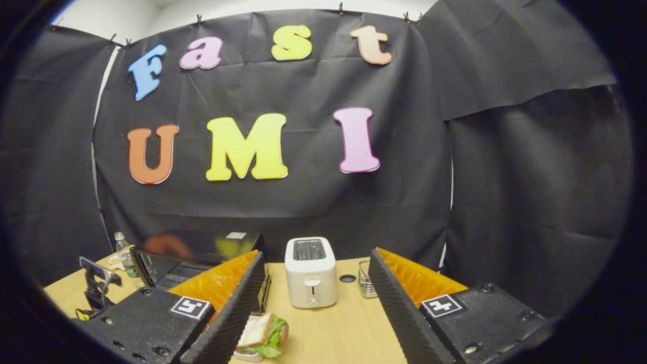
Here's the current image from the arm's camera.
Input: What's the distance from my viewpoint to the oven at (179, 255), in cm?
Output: approx. 41.3 centimetres
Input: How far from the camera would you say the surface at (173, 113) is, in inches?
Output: approx. 29.3 inches
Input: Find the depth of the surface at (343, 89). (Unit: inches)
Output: approx. 32.6 inches
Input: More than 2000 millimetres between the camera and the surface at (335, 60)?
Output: no
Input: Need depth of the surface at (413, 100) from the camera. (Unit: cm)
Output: approx. 84.1 centimetres
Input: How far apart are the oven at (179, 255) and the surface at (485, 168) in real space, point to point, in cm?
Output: approx. 100.6 centimetres
